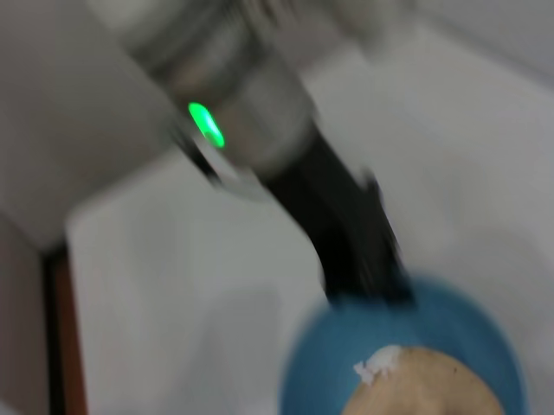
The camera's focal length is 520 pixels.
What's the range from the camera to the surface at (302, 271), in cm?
54.0 centimeters
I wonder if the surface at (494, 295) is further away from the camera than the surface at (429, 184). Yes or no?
No
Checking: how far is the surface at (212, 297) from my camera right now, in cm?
56.5 centimeters
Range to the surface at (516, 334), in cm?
42.2 centimeters
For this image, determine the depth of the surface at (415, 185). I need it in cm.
56.8 centimeters
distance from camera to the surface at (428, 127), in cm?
63.3 centimeters
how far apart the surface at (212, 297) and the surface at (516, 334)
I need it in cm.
29.9 centimeters
